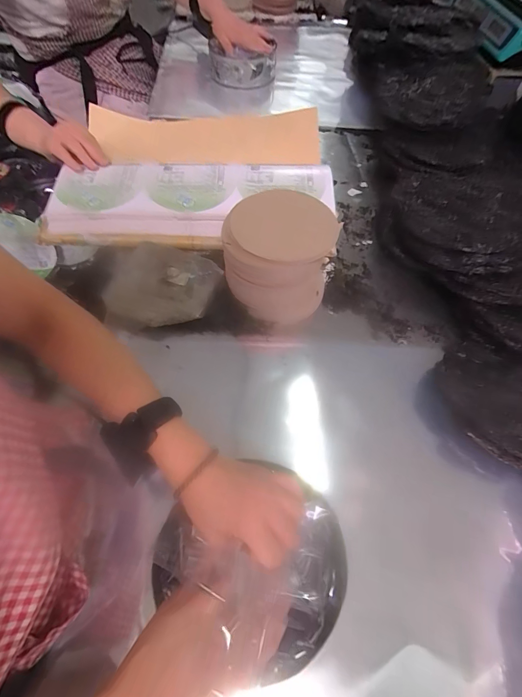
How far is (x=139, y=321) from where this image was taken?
48.1 cm

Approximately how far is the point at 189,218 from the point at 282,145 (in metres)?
0.32

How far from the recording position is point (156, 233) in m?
0.56

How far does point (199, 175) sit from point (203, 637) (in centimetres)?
62.6

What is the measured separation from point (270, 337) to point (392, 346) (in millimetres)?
189

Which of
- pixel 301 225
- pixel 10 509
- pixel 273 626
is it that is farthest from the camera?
pixel 301 225

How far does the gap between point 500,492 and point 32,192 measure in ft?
3.74

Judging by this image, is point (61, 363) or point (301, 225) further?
point (301, 225)

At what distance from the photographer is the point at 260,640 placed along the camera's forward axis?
0.863 feet

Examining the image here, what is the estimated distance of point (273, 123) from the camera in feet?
2.28

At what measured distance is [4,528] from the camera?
0.715 feet

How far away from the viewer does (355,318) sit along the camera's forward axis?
1.755 ft

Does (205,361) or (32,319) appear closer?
(32,319)

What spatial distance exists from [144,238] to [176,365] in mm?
236

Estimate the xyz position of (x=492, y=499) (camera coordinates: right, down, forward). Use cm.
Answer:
(28.2, 18.3, 40.2)

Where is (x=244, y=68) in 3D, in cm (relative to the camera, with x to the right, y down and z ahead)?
(-4.1, -68.4, 80.7)

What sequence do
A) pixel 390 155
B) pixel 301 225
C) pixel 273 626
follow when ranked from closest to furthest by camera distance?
pixel 273 626
pixel 301 225
pixel 390 155

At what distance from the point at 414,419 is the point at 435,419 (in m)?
0.03

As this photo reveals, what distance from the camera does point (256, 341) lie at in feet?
1.65

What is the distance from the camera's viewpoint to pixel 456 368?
1.481 ft

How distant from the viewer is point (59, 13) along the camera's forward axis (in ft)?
2.27

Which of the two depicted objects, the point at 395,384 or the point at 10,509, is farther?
the point at 395,384

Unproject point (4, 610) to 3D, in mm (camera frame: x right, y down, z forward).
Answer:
(-175, 179, 225)
